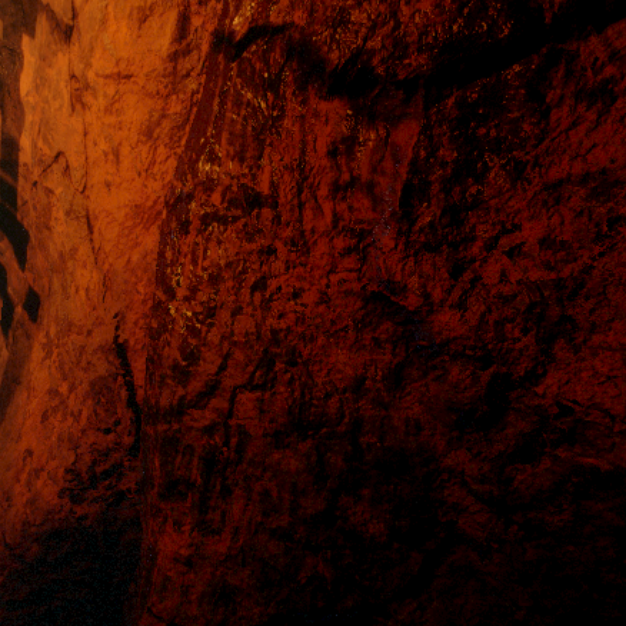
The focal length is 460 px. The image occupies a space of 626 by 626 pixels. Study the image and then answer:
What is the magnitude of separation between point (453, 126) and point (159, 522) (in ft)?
6.20

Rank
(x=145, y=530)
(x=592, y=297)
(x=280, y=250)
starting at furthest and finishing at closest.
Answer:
1. (x=145, y=530)
2. (x=280, y=250)
3. (x=592, y=297)

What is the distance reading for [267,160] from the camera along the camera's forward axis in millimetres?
1573

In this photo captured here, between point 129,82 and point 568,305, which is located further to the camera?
point 129,82

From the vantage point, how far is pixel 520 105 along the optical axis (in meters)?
1.09

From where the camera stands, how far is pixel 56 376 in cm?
283

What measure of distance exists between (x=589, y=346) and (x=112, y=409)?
82.2 inches

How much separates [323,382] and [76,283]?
6.18ft

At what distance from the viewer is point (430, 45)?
45.6 inches

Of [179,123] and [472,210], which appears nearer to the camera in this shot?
[472,210]

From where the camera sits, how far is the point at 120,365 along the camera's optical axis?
7.32 feet

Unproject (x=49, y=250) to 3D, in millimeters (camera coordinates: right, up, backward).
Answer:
(-1809, 424, -3126)

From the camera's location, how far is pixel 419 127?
3.98 feet

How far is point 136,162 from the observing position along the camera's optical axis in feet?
7.13

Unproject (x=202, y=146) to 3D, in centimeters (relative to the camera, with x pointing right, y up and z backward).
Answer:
(-44, 66, -181)

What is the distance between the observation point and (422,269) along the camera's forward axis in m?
1.33

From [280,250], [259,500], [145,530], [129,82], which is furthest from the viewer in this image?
[145,530]

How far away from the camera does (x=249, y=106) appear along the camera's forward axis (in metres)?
1.62

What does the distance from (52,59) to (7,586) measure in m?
3.02

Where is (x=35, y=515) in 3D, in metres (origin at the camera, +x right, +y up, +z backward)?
(-1.53, -1.11, -2.48)

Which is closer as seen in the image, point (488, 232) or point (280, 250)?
point (488, 232)

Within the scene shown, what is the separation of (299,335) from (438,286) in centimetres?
54

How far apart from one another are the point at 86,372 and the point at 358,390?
1690mm
